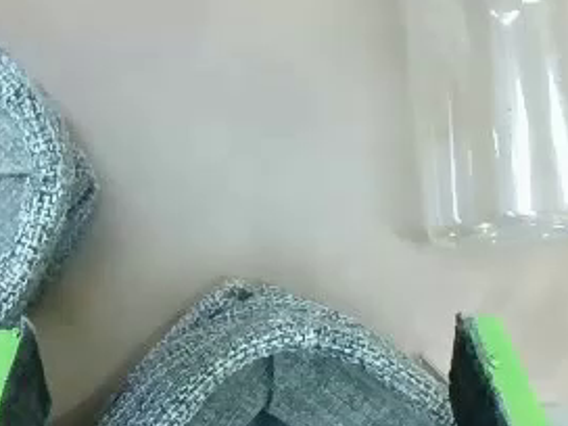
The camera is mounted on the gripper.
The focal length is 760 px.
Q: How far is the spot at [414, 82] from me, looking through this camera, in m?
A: It's 0.280 m away.
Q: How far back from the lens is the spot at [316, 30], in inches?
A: 10.7 in from the camera.
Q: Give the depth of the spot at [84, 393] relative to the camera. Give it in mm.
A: I'd estimate 250 mm.
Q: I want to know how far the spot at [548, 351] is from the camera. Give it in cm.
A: Depth: 28.8 cm.
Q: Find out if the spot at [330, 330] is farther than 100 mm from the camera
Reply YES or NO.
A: YES
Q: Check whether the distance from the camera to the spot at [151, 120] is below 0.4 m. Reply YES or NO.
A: YES
